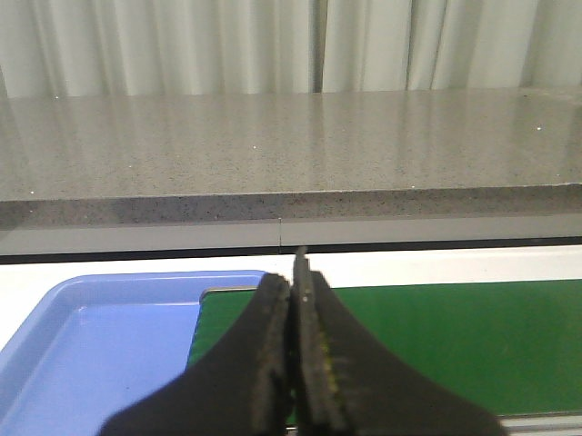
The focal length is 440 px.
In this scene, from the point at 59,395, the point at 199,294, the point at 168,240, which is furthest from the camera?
the point at 168,240

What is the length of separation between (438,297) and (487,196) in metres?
0.23

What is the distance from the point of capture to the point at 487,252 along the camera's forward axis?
615 mm

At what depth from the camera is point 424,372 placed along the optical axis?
1.124 ft

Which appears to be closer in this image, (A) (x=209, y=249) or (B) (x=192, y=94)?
(A) (x=209, y=249)

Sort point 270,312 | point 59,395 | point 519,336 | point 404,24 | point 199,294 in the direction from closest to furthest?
point 270,312, point 519,336, point 59,395, point 199,294, point 404,24

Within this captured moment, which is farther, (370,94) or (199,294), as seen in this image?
(370,94)

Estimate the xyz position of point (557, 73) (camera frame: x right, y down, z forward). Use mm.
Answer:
(710, -333, 1199)

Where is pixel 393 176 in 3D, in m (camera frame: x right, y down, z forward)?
(0.144, -0.030, 0.631)

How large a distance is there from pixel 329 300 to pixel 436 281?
0.50m

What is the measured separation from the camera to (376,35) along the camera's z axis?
1.14 metres

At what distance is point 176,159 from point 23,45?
64.4 centimetres

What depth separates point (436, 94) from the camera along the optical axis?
111.3 cm

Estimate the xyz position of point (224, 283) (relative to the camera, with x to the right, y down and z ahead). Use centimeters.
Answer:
(-7.9, 10.1, 52.2)

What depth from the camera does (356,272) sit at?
0.58 meters

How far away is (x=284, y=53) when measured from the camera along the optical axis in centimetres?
113.0

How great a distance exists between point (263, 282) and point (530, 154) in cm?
68.8

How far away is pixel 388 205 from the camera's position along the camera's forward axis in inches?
23.61

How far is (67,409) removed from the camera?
39.2cm

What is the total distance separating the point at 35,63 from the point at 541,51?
127.3 cm

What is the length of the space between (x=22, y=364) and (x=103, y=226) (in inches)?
8.33

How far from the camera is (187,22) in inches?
41.87
